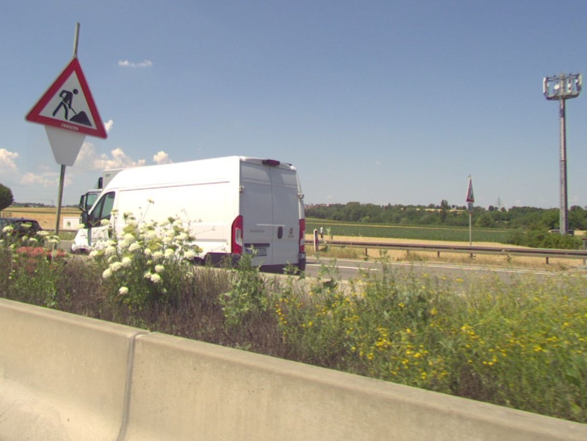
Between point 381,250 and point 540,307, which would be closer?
point 381,250

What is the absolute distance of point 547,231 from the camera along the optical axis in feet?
260

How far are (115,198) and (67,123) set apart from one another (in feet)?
50.6

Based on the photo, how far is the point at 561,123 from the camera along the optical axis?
80791mm

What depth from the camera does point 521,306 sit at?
1045 cm

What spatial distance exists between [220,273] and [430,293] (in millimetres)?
5313

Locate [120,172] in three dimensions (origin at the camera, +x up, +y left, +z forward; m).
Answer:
(1.92, 7.12, 21.04)

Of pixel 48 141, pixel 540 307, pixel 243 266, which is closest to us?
pixel 48 141

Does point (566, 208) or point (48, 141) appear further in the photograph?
point (566, 208)

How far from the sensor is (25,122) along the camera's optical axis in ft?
21.7

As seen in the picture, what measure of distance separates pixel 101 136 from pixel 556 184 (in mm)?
84216

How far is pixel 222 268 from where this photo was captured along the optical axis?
8.58 metres

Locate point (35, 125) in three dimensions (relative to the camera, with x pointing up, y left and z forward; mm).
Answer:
(1196, 3343, 6493)

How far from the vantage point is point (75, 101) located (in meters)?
6.90

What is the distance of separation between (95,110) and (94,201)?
643 inches

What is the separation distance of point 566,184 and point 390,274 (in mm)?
85672

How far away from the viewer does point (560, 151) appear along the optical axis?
80.9m

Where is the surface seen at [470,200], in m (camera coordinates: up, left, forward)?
(0.83, -7.12, 22.68)

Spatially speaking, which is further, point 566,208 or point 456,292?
point 566,208

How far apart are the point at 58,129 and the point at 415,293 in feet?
26.0

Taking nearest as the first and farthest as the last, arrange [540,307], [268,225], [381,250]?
[381,250] → [268,225] → [540,307]

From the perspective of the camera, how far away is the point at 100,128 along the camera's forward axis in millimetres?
7131

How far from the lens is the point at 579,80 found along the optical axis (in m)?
79.3
